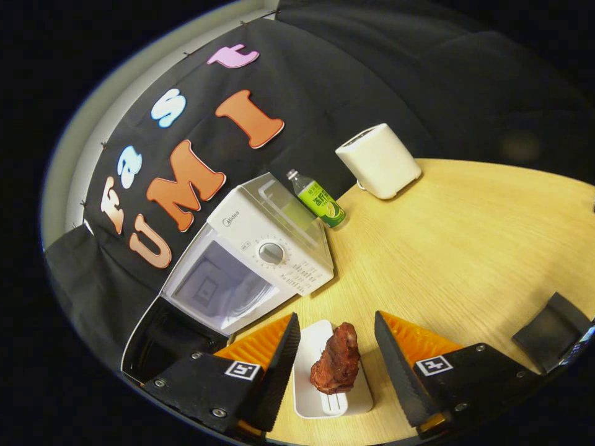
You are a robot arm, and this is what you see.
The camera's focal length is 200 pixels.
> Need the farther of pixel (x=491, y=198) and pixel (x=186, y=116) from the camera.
pixel (x=186, y=116)
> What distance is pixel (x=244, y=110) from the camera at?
65.9 cm
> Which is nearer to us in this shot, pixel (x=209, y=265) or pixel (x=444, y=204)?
pixel (x=444, y=204)
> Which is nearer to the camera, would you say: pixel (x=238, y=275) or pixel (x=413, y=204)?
pixel (x=413, y=204)
